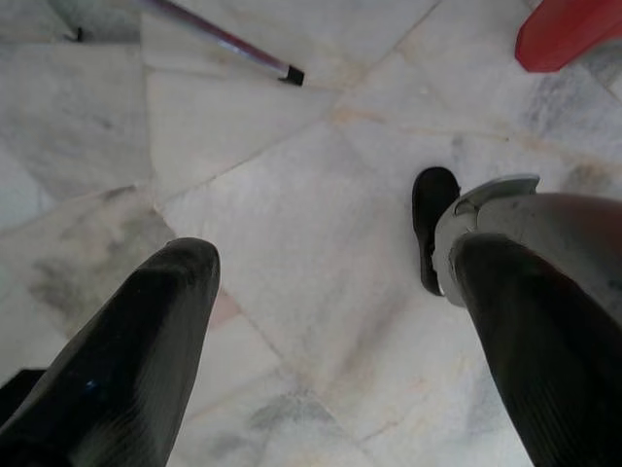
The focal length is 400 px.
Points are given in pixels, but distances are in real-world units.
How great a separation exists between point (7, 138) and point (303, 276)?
58.9 centimetres

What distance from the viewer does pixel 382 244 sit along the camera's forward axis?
62.7cm

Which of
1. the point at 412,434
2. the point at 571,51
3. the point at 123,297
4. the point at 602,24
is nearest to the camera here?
the point at 123,297

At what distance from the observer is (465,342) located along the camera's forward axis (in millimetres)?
622

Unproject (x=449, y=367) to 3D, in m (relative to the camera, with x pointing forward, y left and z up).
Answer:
(0.630, -0.215, -0.216)

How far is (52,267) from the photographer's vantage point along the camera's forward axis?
713mm

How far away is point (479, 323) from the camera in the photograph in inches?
3.51

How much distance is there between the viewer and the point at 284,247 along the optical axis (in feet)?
2.125

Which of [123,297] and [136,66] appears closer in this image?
[123,297]

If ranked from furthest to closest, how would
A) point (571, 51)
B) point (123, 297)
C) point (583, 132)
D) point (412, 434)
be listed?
point (412, 434)
point (583, 132)
point (571, 51)
point (123, 297)

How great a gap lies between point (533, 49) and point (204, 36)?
0.444 metres

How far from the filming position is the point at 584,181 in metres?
0.585

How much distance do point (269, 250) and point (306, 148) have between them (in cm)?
17.6

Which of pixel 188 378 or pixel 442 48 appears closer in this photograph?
pixel 188 378

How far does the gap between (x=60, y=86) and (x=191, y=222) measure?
33.1 cm

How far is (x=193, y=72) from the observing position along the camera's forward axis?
0.637 metres

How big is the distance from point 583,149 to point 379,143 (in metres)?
0.297

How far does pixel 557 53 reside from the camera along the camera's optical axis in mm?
520

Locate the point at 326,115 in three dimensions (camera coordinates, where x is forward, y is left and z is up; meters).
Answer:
(0.618, -0.017, 0.183)

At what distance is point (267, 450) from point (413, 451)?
24.7 centimetres

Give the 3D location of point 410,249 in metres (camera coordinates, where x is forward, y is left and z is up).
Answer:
(0.623, -0.151, -0.027)

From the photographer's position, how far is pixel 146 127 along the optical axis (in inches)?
25.94
